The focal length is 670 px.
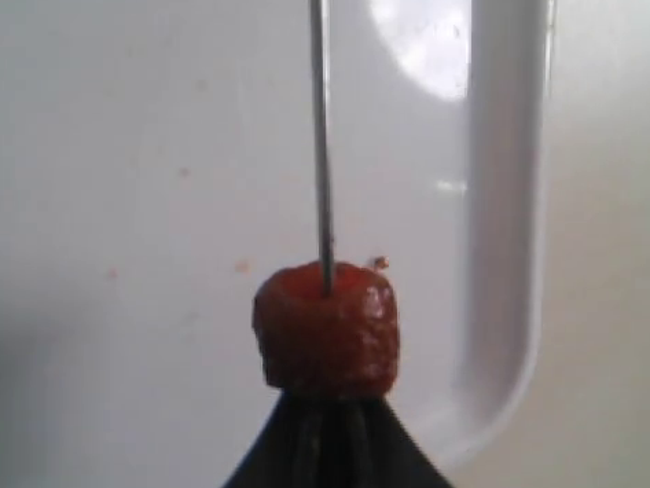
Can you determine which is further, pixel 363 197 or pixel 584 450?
pixel 584 450

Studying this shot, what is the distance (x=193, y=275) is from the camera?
0.446ft

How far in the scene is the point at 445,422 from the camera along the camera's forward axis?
19.4 cm

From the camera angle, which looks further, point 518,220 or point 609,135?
point 609,135

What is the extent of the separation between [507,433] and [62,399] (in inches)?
5.80

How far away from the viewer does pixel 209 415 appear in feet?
0.483

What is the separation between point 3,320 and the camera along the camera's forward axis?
0.382 feet

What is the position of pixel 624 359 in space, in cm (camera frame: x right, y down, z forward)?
(11.1, 4.3, 25.3)

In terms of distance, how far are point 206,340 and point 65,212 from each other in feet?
0.133

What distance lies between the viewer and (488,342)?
19.4 centimetres

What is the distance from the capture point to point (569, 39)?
18.8 cm

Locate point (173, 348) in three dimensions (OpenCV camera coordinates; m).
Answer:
(-0.031, 0.021, 0.138)

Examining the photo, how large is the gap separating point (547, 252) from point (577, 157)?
0.030 metres

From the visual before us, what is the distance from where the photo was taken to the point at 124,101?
11.9 centimetres

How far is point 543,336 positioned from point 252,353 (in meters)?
0.110

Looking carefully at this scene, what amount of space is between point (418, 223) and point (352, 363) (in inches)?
3.12

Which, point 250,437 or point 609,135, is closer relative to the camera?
point 250,437

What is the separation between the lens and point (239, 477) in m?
0.084

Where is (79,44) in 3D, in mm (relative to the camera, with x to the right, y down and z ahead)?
(-41, -33, 112)

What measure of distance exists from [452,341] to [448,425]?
2.5 centimetres

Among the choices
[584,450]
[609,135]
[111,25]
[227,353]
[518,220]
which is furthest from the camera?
[584,450]

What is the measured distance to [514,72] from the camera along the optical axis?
0.553 feet

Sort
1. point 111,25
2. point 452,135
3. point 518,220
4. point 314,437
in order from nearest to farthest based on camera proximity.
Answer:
point 314,437
point 111,25
point 452,135
point 518,220
